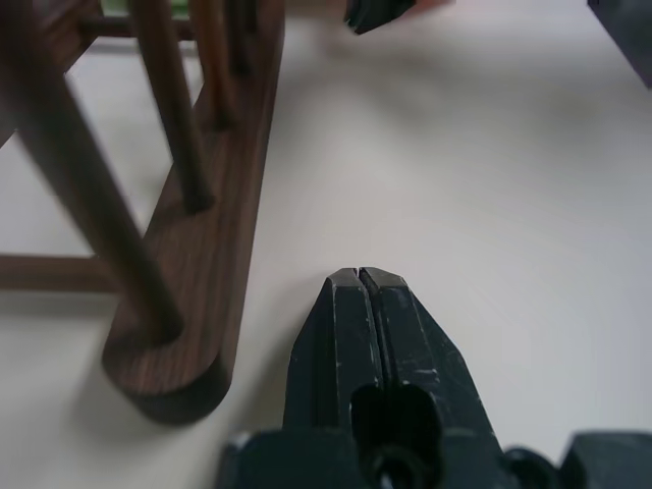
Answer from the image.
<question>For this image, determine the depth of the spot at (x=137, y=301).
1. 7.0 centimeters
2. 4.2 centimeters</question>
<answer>1</answer>
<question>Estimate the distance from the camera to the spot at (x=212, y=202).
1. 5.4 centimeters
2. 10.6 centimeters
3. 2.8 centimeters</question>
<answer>2</answer>
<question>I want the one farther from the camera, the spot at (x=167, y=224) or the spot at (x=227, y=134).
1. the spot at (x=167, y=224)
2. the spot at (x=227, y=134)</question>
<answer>2</answer>
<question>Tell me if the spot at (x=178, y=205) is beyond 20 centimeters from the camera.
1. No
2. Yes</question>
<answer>1</answer>
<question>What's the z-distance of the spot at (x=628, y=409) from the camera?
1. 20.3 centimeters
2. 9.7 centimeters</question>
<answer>2</answer>
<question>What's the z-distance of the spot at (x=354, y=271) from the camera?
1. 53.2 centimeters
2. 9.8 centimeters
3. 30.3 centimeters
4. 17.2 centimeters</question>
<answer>2</answer>
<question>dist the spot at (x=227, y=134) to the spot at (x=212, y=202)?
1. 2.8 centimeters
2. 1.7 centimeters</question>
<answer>1</answer>
